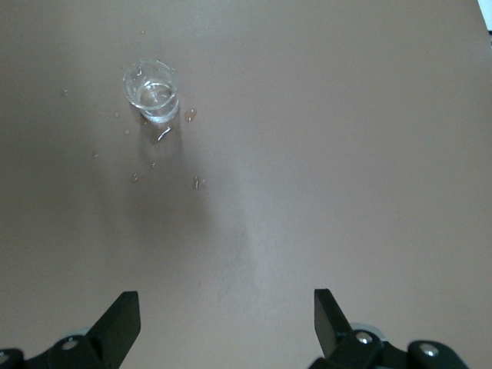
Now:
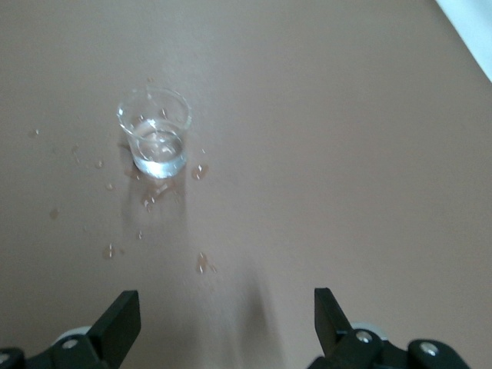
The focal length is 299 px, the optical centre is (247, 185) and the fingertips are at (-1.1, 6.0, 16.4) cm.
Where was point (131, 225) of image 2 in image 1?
[145, 159]
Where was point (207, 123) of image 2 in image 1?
[194, 72]
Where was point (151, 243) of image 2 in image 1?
[161, 170]
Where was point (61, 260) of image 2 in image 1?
[104, 184]
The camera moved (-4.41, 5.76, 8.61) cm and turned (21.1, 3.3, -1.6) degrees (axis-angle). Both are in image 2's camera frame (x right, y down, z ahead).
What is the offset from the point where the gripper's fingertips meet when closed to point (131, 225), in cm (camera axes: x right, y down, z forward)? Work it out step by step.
In image 1: (145, 159)
Lens distortion: small
Without the rotation = (145, 159) rotated by (-21.1, -3.3, 1.6) degrees = (120, 269)
Shift in y = 269 − 225 = 44 px
Pixels from centre = 269 − 185 = 84 px
Depth = (focal length × move down − pixels from centre × move ahead) ÷ shift = (299 × 5.76 − 84 × 8.61) ÷ 44 = (1722.24 − 723.24) ÷ 44 = 999 ÷ 44 = 22.7 cm
Right of the camera = (x − centre x) × depth ÷ focal length = (131 − 247) × 22.7 ÷ 299 = -8.8 cm
Down from the camera = (y − centre y) × depth ÷ focal length = (225 − 185) × 22.7 ÷ 299 = 3.0 cm
Offset = (right, down, depth) − fingertips = (-8.8, 3.0, 22.7) − (-1.1, 6.0, 16.4) = (-7.7, -3.0, 6.3) cm
Is that point where the fingertips would close? no
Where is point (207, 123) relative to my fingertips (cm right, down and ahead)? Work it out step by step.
In image 1: (194, 72)
Lens distortion: small
Without the rotation = (194, 72) rotated by (-21.1, -3.3, 1.6) degrees = (181, 185)
Shift in y = 185 − 123 = 62 px
Pixels from centre = 185 − 185 = 0 px
Depth = (focal length × move down − pixels from centre × move ahead) ÷ shift = (299 × 5.76 − 0 × 8.61) ÷ 62 = (1722.24 − 0) ÷ 62 = 1722.24 ÷ 62 = 27.8 cm
Right of the camera = (x − centre x) × depth ÷ focal length = (207 − 247) × 27.8 ÷ 299 = -3.7 cm
Down from the camera = (y − centre y) × depth ÷ focal length = (123 − 185) × 27.8 ÷ 299 = -5.8 cm
Offset = (right, down, depth) − fingertips = (-3.7, -5.8, 27.8) − (-1.1, 6.0, 16.4) = (-2.6, -11.8, 11.4) cm
Is that point where the fingertips would close? no
